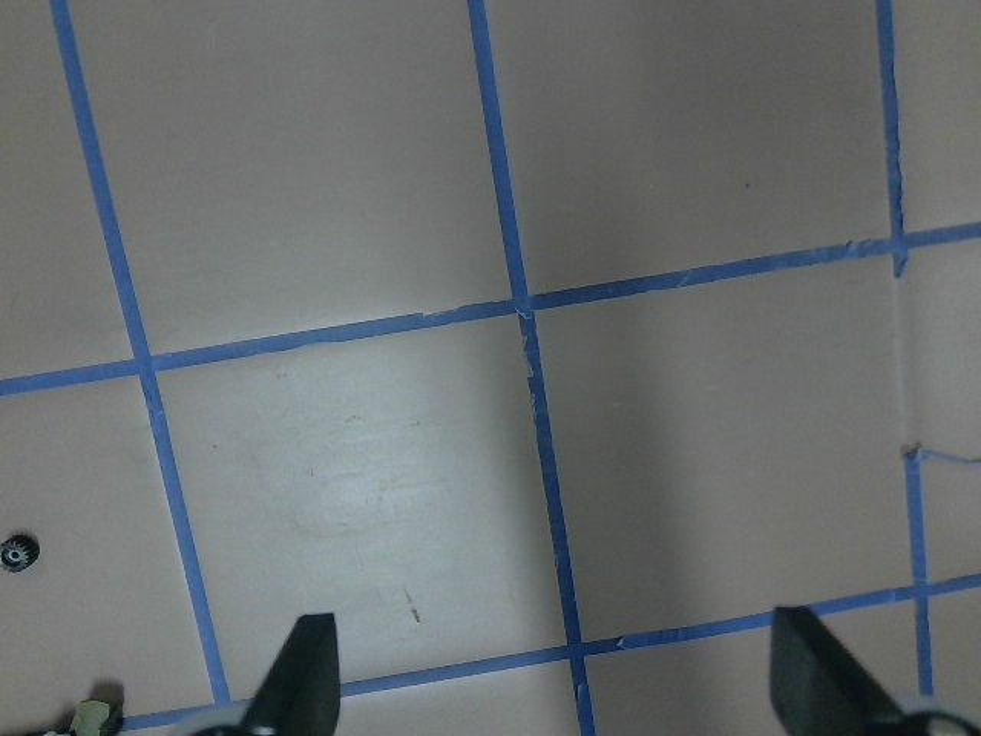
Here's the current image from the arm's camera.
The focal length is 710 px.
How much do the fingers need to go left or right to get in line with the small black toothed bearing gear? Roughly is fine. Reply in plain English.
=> The horizontal offset in the image from the tool tip to the small black toothed bearing gear is 0.32 m to the left.
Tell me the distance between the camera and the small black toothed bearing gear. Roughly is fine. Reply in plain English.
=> The small black toothed bearing gear appears at a camera distance of 0.46 m.
